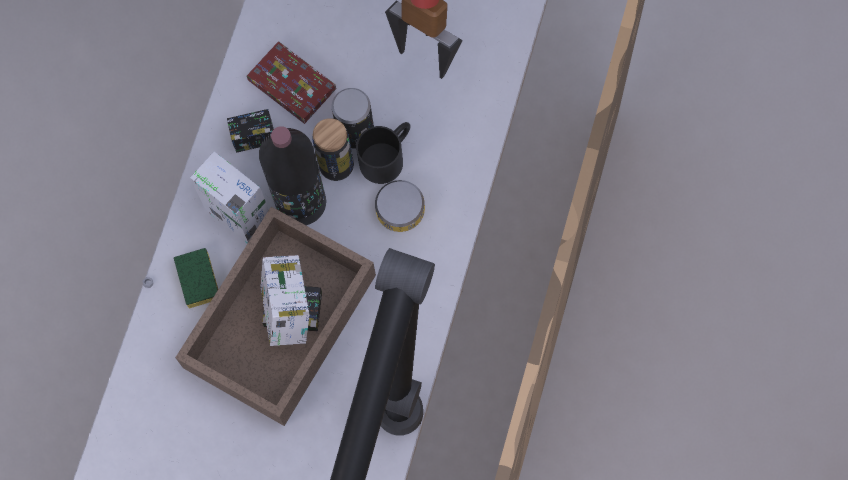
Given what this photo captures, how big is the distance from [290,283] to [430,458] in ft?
2.994

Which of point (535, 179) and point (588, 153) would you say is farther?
point (535, 179)

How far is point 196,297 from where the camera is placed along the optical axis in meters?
2.655

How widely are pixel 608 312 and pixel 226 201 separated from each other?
1.168 m

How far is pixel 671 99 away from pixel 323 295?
1.252 metres

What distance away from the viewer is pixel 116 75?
143.94 inches

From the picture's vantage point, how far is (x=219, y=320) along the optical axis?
2.653 metres

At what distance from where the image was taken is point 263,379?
8.640 ft

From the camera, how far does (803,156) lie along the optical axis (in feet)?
11.642

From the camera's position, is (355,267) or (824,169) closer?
(355,267)

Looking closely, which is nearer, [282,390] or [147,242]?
[282,390]

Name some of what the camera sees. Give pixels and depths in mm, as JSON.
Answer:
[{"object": "can", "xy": [353, 112], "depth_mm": 2650}, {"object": "sponge", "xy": [196, 277], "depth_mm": 2666}]

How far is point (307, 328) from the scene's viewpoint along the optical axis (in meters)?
2.562

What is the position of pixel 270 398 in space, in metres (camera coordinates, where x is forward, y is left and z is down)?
(2.623, 0.256, 0.264)

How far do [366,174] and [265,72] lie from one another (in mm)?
267

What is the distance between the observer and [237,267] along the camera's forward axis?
8.596 feet

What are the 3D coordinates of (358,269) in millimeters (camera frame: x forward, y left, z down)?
(2656, 110, 50)

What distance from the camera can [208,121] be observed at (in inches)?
109.60
